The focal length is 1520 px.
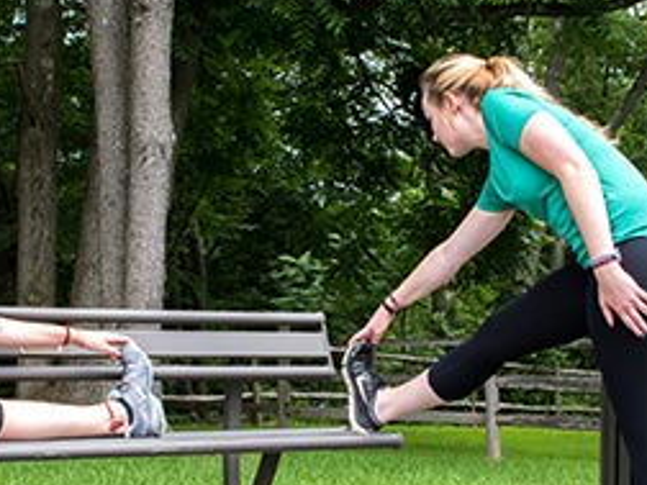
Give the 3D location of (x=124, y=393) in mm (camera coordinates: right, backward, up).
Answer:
(-631, -4797, -480)

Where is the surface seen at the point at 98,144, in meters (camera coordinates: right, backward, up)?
(-1.84, -12.45, 0.80)

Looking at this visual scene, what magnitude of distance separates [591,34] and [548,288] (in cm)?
1030

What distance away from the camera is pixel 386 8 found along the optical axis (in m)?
13.4

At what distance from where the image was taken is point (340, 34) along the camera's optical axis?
12.8m

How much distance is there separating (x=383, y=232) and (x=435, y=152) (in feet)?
17.1

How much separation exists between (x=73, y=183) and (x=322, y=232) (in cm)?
423

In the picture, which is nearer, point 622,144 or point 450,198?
point 450,198

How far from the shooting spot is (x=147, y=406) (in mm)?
4834

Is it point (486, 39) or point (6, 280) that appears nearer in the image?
point (486, 39)

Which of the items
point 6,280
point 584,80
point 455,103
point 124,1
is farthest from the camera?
point 584,80

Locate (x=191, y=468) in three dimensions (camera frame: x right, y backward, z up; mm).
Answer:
(-912, -10436, -1559)

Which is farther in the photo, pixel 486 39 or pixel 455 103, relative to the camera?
pixel 486 39

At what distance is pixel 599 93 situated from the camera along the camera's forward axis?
97.9 feet

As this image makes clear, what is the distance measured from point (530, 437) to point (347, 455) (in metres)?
7.80

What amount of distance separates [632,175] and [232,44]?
962cm

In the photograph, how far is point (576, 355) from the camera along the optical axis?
87.3ft

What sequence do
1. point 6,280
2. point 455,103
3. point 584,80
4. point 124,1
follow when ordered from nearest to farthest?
1. point 455,103
2. point 124,1
3. point 6,280
4. point 584,80

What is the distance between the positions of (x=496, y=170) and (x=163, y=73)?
7.63m

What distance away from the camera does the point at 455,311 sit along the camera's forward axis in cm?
2610

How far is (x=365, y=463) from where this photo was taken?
11.7 metres

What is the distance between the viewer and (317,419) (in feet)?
64.2

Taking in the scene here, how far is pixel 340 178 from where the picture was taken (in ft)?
53.9
